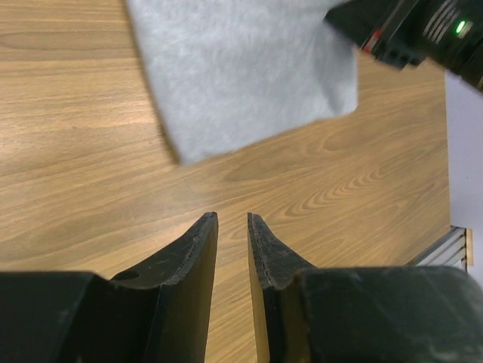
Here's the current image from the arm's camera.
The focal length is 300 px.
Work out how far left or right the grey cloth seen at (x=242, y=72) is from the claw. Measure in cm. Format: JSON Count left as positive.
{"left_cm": -0.6}
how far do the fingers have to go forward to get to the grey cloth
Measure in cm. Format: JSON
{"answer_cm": 20.0}
